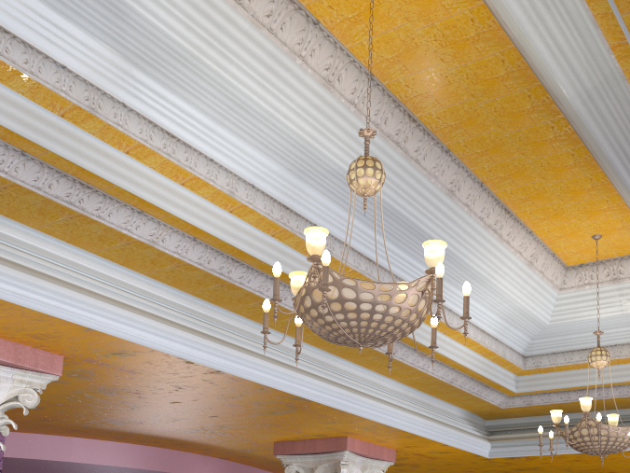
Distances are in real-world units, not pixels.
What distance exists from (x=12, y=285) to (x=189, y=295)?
5.48 ft

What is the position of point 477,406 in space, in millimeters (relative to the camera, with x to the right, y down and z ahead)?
(1961, 2001, 9404)

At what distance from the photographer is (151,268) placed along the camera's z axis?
5699 mm

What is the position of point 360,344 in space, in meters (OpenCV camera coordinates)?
(0.22, 0.52, 3.92)

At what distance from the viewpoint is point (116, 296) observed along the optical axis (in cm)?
542

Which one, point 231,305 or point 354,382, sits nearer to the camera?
point 231,305

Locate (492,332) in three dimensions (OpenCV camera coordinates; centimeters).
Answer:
(186, 99, 835)

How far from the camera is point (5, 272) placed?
4.66 meters

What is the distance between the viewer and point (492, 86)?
18.4 feet

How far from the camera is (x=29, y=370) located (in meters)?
5.66

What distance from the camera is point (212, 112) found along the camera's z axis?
5087 mm

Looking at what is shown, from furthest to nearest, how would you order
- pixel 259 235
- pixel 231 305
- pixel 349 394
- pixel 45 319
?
1. pixel 349 394
2. pixel 231 305
3. pixel 259 235
4. pixel 45 319

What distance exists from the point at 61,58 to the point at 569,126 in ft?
11.4

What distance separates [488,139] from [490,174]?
0.54m

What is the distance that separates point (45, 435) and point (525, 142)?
6.38 metres

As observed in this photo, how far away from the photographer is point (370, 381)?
8109mm

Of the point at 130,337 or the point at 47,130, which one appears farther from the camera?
the point at 130,337

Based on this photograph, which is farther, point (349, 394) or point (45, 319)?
point (349, 394)

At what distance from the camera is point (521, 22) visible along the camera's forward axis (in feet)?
14.0

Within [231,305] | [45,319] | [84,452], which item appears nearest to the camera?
[45,319]

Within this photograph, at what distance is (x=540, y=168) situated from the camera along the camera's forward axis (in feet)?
21.5

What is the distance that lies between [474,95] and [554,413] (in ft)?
10.2

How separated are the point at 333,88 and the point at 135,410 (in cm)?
392
